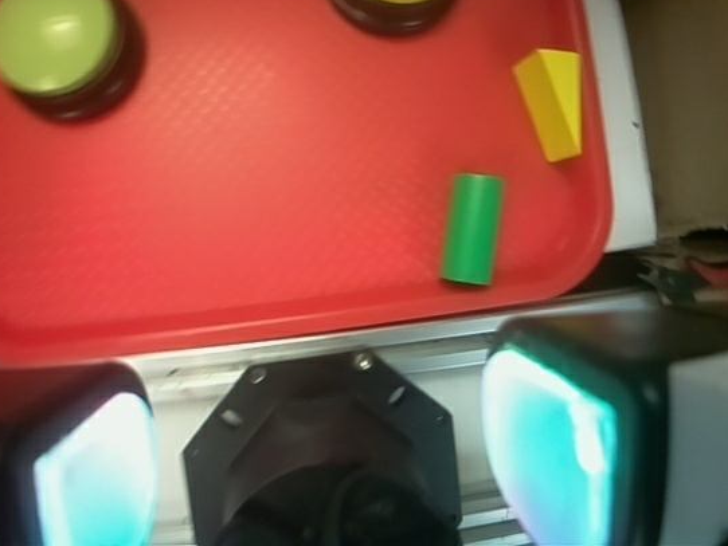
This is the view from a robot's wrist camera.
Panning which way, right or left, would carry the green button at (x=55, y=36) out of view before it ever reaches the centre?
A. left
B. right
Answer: B.
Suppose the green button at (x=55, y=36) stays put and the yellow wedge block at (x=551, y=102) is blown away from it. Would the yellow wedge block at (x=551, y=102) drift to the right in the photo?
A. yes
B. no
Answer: A.
